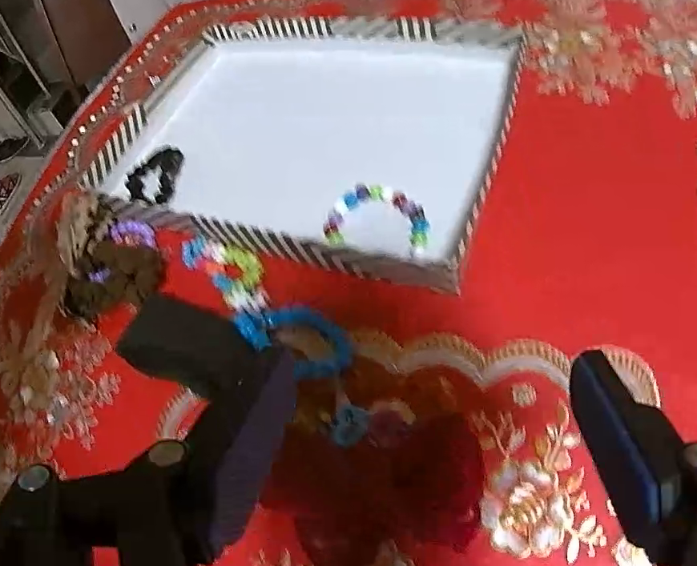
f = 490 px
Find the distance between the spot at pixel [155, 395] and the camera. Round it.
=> 0.30 m
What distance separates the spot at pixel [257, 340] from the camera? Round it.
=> 0.26 m
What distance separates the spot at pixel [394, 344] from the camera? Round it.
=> 0.27 m
